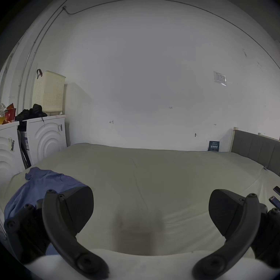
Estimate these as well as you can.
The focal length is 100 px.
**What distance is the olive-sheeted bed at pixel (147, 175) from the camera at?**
Depth: 59.5cm.

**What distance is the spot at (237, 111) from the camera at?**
Depth: 97.6cm.

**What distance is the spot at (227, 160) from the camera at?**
Depth: 73.3cm.

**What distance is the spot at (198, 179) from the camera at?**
Depth: 52.2cm.

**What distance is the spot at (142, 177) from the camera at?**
Depth: 56.6cm.

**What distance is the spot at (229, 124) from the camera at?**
Depth: 103.1cm.

